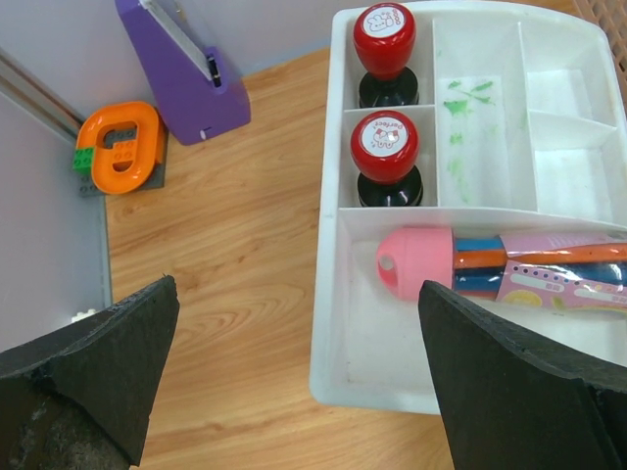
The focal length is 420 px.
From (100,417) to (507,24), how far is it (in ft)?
0.967

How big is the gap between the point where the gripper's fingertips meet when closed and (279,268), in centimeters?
35.4

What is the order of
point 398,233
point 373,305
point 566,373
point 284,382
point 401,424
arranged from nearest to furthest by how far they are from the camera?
point 566,373
point 398,233
point 373,305
point 401,424
point 284,382

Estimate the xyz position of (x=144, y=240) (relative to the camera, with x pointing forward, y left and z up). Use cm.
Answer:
(54.9, 22.2, -0.7)

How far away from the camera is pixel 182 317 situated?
50.4 cm

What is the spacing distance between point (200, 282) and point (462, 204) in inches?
13.58

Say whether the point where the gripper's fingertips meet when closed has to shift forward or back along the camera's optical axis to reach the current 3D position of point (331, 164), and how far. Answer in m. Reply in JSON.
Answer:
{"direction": "forward", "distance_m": 0.095}

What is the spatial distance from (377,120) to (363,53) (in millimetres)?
52

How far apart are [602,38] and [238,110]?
404 mm

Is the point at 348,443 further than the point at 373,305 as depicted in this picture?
Yes

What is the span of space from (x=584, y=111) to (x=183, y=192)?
0.451 metres

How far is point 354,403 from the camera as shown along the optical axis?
0.643ft

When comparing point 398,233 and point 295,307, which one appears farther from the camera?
point 295,307

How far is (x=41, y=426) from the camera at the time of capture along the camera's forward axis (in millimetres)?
69

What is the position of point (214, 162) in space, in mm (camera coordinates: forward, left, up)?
(568, 134, 98)

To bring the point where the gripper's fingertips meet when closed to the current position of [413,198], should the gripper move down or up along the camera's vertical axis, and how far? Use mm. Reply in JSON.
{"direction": "up", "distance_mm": 40}

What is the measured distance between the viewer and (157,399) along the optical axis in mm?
478

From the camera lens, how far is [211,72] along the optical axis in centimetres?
53.0

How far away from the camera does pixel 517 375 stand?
8.5cm

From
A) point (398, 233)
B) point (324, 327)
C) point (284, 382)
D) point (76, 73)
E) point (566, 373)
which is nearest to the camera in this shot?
point (566, 373)

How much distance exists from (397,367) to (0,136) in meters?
0.514

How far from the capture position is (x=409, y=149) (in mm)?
217

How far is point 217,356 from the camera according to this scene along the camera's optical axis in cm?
48.0

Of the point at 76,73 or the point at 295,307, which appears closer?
the point at 295,307

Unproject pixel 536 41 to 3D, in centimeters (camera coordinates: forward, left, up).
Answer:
(27.0, -14.0, 12.2)

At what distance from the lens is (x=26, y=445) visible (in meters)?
0.065

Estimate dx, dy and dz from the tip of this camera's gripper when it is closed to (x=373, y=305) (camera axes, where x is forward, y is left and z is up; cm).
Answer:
(11.3, -4.3, -2.5)
